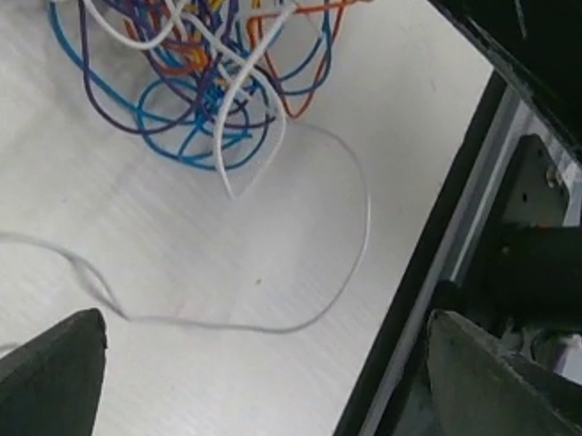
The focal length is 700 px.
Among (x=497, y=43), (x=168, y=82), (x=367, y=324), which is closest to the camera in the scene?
(x=497, y=43)

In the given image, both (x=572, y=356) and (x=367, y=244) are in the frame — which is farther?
(x=572, y=356)

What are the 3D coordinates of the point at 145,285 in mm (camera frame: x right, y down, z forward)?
(-55, 25, 260)

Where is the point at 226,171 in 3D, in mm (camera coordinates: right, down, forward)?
(-27, -19, 292)

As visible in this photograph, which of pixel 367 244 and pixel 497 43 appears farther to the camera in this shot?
pixel 367 244

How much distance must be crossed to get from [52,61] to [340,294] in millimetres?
173

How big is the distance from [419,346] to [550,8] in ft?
0.821

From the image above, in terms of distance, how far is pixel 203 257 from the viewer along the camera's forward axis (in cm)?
28.1

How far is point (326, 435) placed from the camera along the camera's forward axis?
32.8 centimetres

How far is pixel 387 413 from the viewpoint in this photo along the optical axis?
36.3cm

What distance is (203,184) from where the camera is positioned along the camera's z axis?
0.283 meters

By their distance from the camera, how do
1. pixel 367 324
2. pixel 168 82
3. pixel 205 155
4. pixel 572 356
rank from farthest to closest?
pixel 572 356, pixel 367 324, pixel 205 155, pixel 168 82

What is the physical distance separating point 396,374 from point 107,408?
17.5 cm

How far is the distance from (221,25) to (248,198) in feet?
0.244

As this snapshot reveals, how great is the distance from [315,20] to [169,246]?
0.449 feet

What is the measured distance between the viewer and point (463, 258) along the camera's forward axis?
1.338 ft

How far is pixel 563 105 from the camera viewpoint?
174mm

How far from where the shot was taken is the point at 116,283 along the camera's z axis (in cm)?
25.2

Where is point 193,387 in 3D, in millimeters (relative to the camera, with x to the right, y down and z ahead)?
(-39, 67, 274)

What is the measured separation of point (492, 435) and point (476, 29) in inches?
3.96

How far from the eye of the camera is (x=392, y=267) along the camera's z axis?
371 mm

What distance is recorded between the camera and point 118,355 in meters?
0.251
